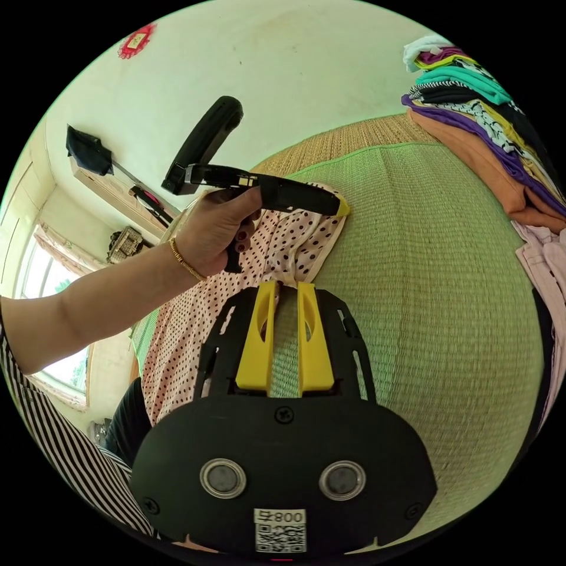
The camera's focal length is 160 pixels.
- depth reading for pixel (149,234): 1.722 m
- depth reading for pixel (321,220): 0.233 m
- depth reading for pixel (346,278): 0.179 m
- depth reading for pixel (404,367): 0.108 m
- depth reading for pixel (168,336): 0.391 m
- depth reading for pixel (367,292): 0.158 m
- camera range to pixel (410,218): 0.156 m
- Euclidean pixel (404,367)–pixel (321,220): 0.214 m
